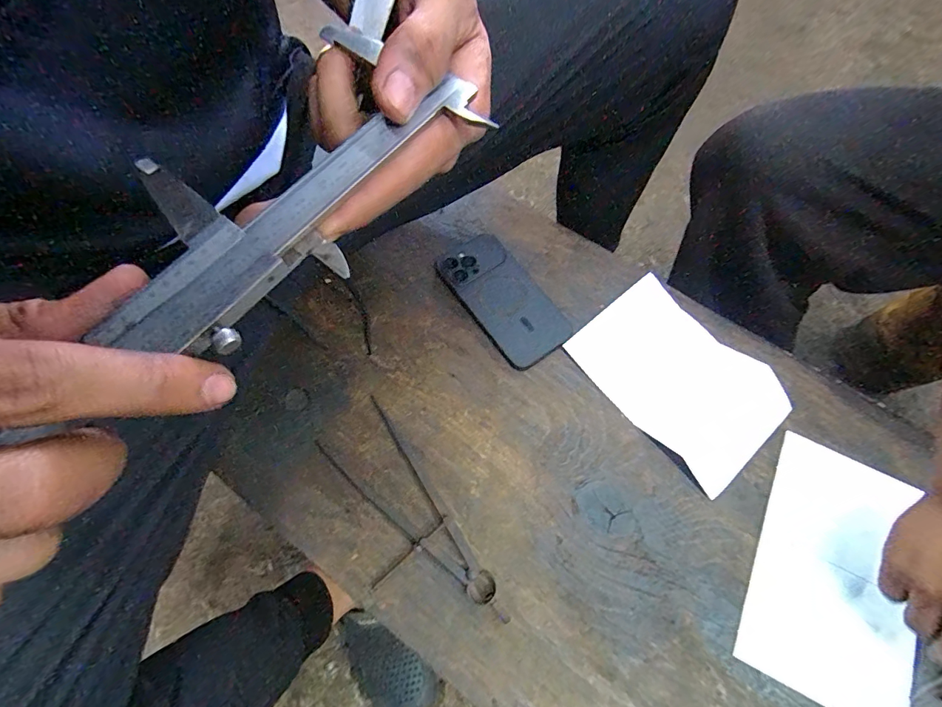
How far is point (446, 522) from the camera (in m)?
0.388
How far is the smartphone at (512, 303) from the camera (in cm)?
48.3
